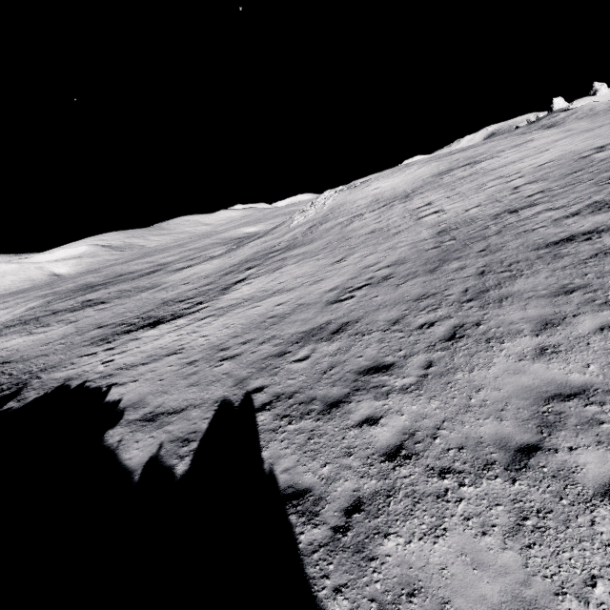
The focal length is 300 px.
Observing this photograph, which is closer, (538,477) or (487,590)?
(487,590)

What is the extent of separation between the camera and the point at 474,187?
74.5 feet

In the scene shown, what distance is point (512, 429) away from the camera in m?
5.74

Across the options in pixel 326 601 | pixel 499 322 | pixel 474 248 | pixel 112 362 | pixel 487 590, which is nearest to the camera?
pixel 487 590

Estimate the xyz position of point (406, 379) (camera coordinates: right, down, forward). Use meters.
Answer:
(2.66, 1.96, 7.98)

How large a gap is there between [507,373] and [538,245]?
736 cm

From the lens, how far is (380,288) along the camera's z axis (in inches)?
541

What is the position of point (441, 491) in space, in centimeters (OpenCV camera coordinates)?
(233, 317, 519)

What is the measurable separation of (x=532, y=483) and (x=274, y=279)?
18807 millimetres

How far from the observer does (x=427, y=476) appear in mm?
5512

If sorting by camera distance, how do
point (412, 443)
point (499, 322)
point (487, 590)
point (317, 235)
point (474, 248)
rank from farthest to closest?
point (317, 235)
point (474, 248)
point (499, 322)
point (412, 443)
point (487, 590)

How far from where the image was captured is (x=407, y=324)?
10242 mm

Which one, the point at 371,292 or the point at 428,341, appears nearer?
the point at 428,341

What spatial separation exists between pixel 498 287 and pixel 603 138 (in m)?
20.6

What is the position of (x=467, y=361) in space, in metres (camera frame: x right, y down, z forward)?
(4.12, 1.44, 7.73)

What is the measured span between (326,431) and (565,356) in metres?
5.60

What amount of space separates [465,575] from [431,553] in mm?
473

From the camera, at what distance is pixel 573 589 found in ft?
12.1

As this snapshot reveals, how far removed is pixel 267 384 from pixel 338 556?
5.66 m

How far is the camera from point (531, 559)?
4039 millimetres

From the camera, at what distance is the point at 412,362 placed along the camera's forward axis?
848 centimetres

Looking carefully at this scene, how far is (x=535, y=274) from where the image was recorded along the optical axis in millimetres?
9977

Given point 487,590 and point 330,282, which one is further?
point 330,282
